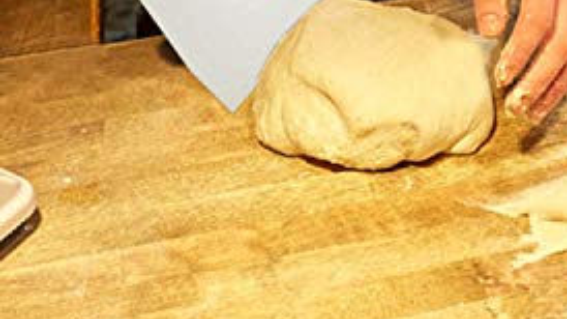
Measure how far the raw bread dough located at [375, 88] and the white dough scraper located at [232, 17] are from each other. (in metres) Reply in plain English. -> Going straight from the raw bread dough located at [375, 88] to the white dough scraper located at [232, 17] covers 0.14 meters.
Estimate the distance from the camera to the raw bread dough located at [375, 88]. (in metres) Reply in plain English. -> The raw bread dough located at [375, 88] lies at roughly 1.24 meters from the camera.
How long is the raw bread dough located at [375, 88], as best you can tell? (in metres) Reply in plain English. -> Based on the photo, the length of the raw bread dough located at [375, 88] is estimated at 0.17 meters.
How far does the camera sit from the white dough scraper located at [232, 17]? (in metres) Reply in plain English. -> From the lens, the white dough scraper located at [232, 17] is about 1.31 meters away.
